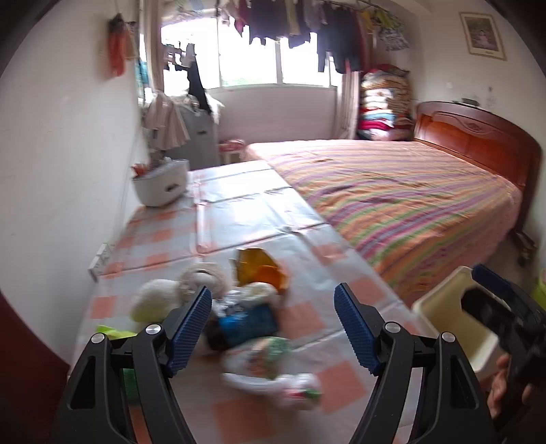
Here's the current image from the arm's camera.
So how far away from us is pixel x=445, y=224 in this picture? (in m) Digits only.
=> 0.43
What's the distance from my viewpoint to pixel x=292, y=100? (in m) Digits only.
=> 2.37
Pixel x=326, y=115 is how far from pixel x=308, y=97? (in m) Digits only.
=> 0.37
